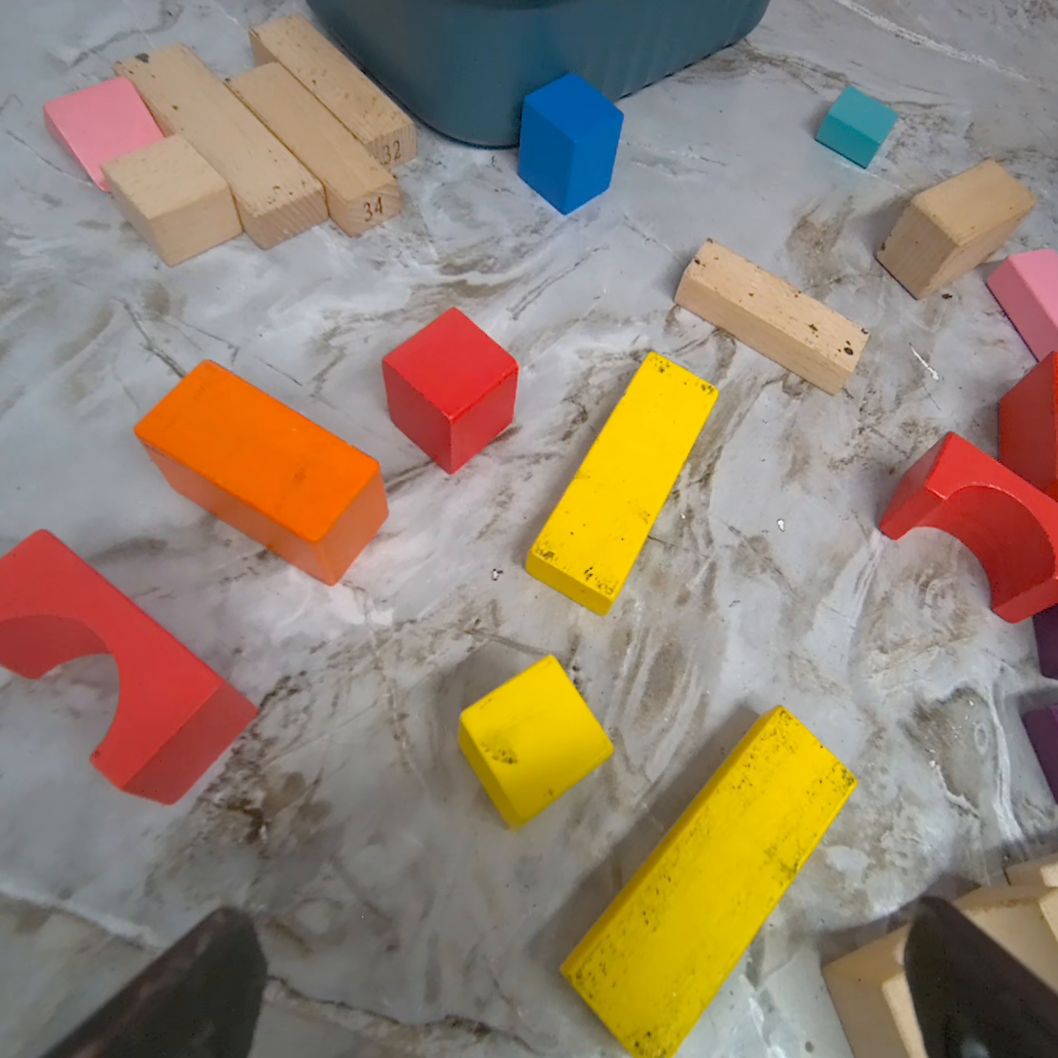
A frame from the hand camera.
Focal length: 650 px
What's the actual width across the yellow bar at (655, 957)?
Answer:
3.1 centimeters.
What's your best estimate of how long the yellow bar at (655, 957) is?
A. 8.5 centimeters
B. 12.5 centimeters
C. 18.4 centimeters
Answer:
A.
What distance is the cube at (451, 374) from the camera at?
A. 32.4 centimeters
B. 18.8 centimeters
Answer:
B.
